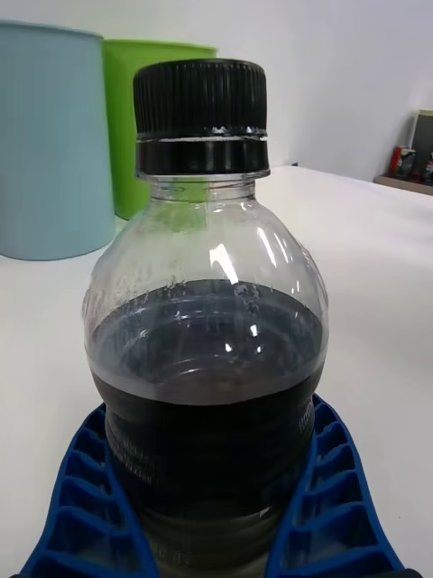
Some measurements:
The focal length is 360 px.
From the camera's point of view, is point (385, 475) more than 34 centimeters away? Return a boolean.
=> false
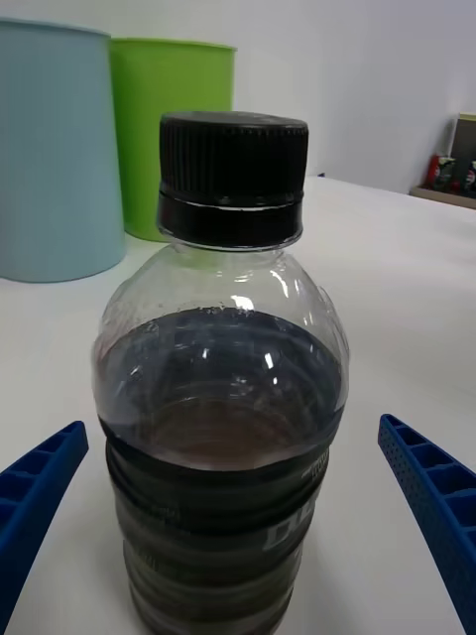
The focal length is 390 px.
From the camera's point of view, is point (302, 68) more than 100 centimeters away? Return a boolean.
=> false
